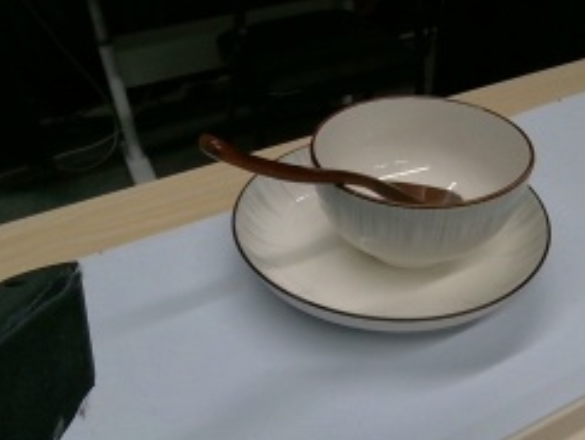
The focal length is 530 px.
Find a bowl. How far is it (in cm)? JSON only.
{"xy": [440, 142], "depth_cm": 31.6}
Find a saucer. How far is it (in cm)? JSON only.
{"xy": [345, 288], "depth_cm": 29.5}
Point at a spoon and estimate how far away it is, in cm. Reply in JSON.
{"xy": [243, 159], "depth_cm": 20.3}
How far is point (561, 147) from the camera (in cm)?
41.0
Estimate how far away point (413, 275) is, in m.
0.299
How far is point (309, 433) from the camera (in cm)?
23.7
